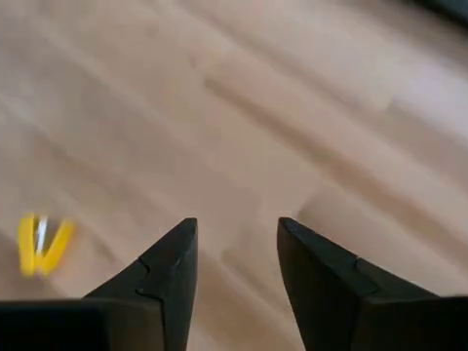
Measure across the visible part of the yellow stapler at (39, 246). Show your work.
Actual size ≈ 3.0 cm
Opposite edges: (17, 242), (64, 251)
Size in the image = √((64 - 17)² + (251 - 242)²) = 48 px
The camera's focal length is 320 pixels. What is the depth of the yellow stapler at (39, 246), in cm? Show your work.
Depth = focal length · actual size / size in the image = 320 · 3.0 / 48 = 20.0 cm
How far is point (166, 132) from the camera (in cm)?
23.2
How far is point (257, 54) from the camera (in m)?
0.237
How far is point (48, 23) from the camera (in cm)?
26.3
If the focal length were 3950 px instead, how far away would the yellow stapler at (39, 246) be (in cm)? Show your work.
Depth = focal length · actual size / size in the image = 3950 · 3.0 / 48 = 246.9 cm
